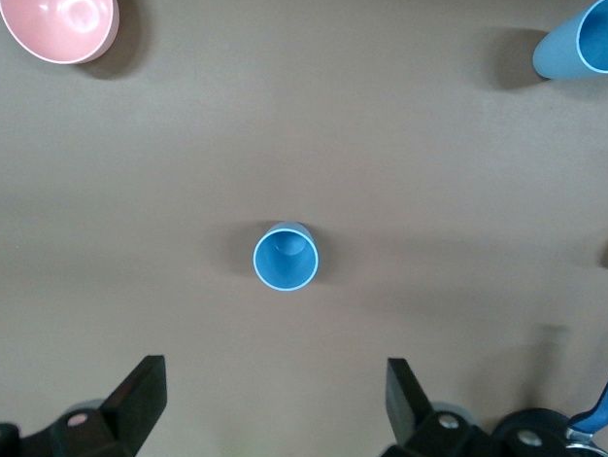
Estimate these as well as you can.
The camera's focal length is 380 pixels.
1. Along the viewing direction, how far away is the point at <538, 17>?
A. 24.0 cm
B. 12.1 cm
C. 47.8 cm
D. 6.0 cm
C
2. Seen from the camera, which is farther off, the point at <167, 155> or the point at <412, 378>?
A. the point at <167, 155>
B. the point at <412, 378>
A
3. how far away is the point at <146, 297> from the camera in this shot
A. 88.1 cm
B. 25.0 cm
C. 38.0 cm
D. 57.9 cm
D
4. What distance separates the point at <569, 110> from the camera?
A. 27.0 cm
B. 50.4 cm
B
5. Estimate the distance that separates the point at <412, 378> and the point at <569, 110>.
A. 53.8 cm
B. 255.9 cm
C. 117.3 cm
D. 558.1 cm
A
6. How far off is the point at <535, 266> from whoever took this picture?
A. 30.7 cm
B. 55.7 cm
B
7. How far away from the viewer does the point at <420, 104> sit?
A. 50.6 cm
B. 34.0 cm
C. 75.2 cm
D. 22.8 cm
A
8. How far is the point at <167, 155> located from the point at <420, 104>?
A. 35.4 cm
B. 328.4 cm
C. 156.4 cm
D. 74.5 cm
A
